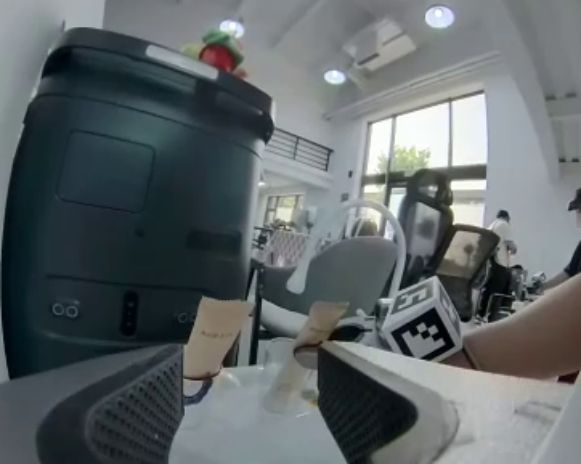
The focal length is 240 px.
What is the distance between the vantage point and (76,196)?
1.010 feet

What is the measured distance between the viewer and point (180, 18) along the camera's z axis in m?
3.955

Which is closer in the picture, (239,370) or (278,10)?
(239,370)

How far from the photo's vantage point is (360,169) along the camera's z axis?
21.142ft

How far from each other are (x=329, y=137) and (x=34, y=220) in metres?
7.393

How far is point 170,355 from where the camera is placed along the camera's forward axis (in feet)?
0.261

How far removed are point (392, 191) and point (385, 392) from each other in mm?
6466

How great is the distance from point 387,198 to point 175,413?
6.495 metres

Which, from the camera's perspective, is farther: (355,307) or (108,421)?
(355,307)

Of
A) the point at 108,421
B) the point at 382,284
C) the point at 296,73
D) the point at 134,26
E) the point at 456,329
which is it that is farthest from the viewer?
the point at 296,73

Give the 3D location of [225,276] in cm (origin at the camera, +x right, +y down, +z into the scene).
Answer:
(-13.7, 9.8, 50.3)

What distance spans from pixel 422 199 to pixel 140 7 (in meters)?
6.486

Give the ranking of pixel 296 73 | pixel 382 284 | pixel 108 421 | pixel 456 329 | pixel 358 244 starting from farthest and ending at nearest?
pixel 296 73
pixel 382 284
pixel 358 244
pixel 456 329
pixel 108 421

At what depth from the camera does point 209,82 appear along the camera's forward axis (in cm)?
37.0

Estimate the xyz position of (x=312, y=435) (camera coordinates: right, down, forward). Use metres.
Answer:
(0.041, 0.309, 0.312)

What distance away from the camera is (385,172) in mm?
6053

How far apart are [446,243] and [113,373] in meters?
1.578

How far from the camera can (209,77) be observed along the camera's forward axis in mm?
363

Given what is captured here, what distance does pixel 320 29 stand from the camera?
15.054ft

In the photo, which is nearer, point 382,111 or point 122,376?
point 122,376

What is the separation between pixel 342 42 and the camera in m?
4.886

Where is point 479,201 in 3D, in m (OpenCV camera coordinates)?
(3.713, -0.556, 4.233)

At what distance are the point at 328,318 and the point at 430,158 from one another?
19.805 feet
